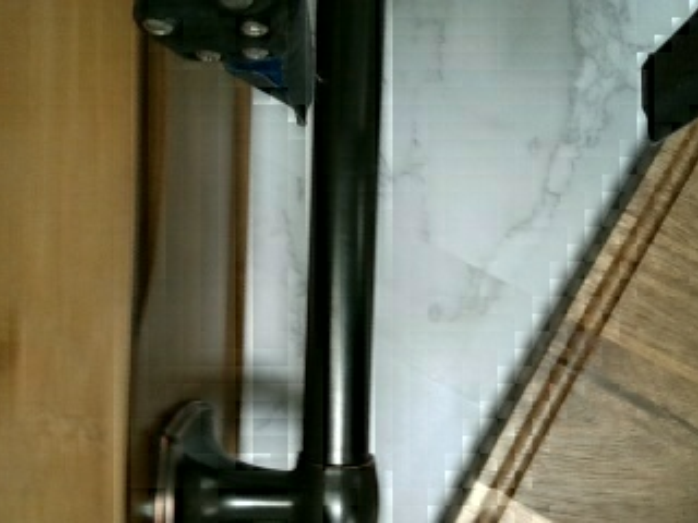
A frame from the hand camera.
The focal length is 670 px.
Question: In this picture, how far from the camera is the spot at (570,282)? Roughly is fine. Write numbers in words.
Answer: Twenty-seven centimetres

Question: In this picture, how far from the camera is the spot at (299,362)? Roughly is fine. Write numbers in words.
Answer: Twenty-eight centimetres

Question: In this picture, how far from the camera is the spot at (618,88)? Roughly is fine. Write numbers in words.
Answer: Twenty-seven centimetres

